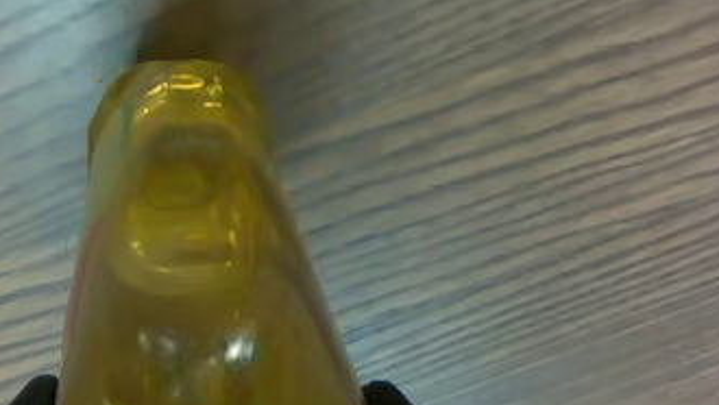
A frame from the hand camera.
how much further is point [606, 308] than point [343, 175] from the cam
In metres, please.
0.042

